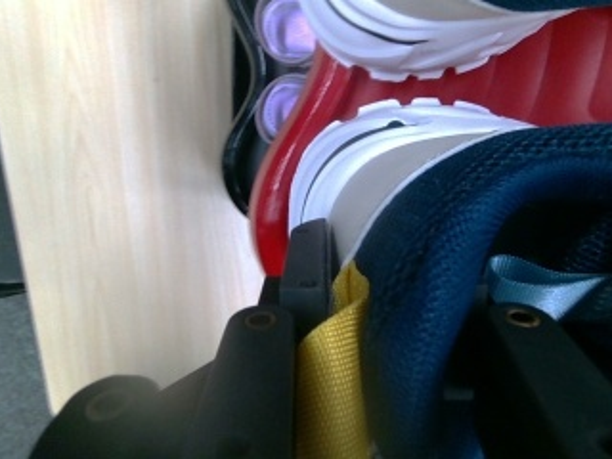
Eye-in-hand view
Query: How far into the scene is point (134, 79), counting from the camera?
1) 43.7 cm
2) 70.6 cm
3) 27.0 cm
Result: 1)
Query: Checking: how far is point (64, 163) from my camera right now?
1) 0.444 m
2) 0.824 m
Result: 1)
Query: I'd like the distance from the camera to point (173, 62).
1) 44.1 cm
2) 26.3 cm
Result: 1)
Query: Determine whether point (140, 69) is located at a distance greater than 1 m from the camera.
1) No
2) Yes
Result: 1)
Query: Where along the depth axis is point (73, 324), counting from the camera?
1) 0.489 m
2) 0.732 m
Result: 1)
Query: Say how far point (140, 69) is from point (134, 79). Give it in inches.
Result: 0.5 in.
